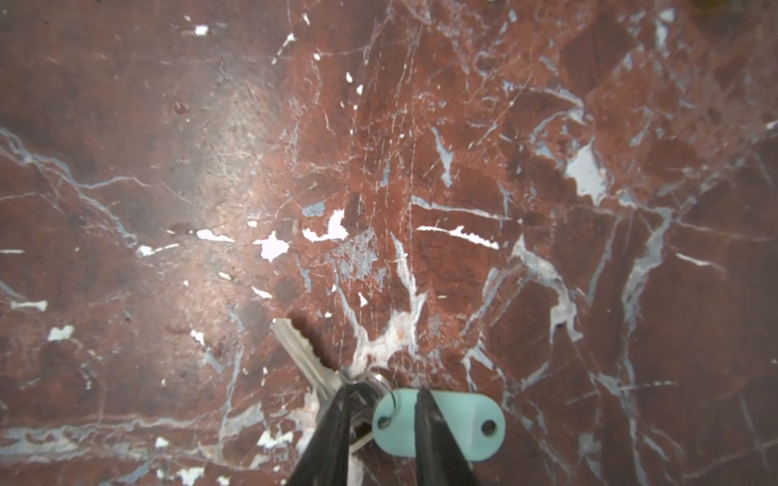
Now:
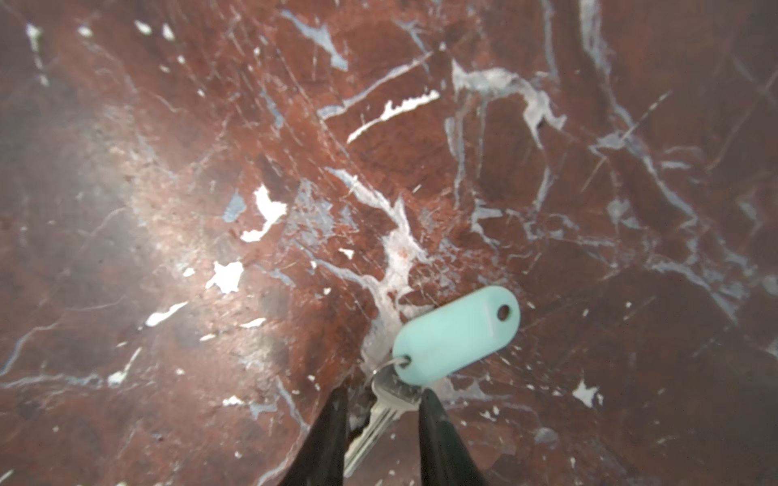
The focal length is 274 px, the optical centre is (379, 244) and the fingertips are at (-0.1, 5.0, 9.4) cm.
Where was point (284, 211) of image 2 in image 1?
[343, 237]
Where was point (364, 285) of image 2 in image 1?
[356, 334]
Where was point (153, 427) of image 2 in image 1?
[132, 306]
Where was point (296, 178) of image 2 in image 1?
[367, 223]
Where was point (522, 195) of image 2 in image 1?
[516, 366]
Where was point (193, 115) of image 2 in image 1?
[336, 139]
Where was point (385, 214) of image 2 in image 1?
[407, 296]
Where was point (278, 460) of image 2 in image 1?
[185, 416]
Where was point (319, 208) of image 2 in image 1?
[367, 255]
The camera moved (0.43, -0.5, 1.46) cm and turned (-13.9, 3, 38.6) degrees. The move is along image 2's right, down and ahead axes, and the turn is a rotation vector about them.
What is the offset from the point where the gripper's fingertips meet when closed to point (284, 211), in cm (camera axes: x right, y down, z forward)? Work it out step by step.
Same point in image 1: (343, 237)
Lens distortion: small
Without the rotation = (343, 237) rotated by (13.9, -3, -38.6) degrees = (310, 204)
Parallax in x = 310 − 284 = 26 px
Pixels from centre = 310 − 379 = -69 px
Depth = (focal length × move right − pixels from centre × move ahead) / parallax = (274 × 0.43 − (-69) × 1.46) / 26 = (117.82 − (-100.74)) / 26 = 218.56 / 26 = 8.4 cm
Right of the camera = (x − centre x) × depth / focal length = (284 − 379) × 8.4 / 274 = -2.9 cm
Down from the camera = (y − centre y) × depth / focal length = (211 − 244) × 8.4 / 274 = -1.0 cm
Offset = (right, down, depth) − fingertips = (-2.9, -1.0, 8.4) − (-0.1, 5.0, 9.4) = (-2.8, -6.0, -1.0) cm
Between the fingers? no
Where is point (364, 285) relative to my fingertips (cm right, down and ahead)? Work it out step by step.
Same point in image 1: (356, 334)
Lens distortion: small, but non-square pixels can throw off triangulation
Depth by eye ≈ 9.3 cm
Right of the camera = (x − centre x) × depth / focal length = (364 − 379) × 9.3 / 274 = -0.5 cm
Down from the camera = (y − centre y) × depth / focal length = (285 − 244) × 9.3 / 274 = 1.4 cm
Offset = (right, down, depth) − fingertips = (-0.5, 1.4, 9.3) − (-0.1, 5.0, 9.4) = (-0.4, -3.6, -0.1) cm
Between the fingers? no
